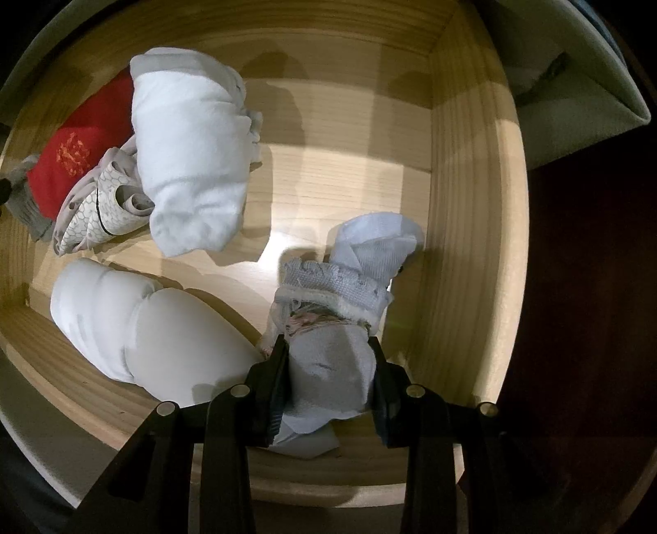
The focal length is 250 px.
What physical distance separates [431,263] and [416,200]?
4.0 cm

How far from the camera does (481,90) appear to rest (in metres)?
0.08

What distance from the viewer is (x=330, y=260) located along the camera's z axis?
0.415 feet

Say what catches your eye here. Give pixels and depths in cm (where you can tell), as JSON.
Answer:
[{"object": "lace-trimmed band", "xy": [335, 283]}, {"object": "orange emblem", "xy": [70, 164]}, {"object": "large white fleecy roll", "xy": [189, 164], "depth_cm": 7.6}]

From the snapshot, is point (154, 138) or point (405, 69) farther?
point (405, 69)

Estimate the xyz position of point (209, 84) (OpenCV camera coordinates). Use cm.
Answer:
(-4.6, -7.6, 6.8)

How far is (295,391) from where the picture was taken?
0.09 m

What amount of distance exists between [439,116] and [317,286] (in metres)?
0.14

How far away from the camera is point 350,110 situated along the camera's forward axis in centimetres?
13.8

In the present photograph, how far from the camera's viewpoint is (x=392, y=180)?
14.2 centimetres

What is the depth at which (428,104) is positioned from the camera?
5.62 inches

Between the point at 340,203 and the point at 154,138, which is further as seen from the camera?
the point at 340,203

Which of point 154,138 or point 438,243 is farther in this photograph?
point 438,243

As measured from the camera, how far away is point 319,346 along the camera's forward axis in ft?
0.31

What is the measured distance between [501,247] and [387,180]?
0.08 meters

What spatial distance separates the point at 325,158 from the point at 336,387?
122mm

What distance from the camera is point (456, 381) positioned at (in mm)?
98

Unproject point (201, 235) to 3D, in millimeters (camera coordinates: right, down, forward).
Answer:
(-50, -17, 89)
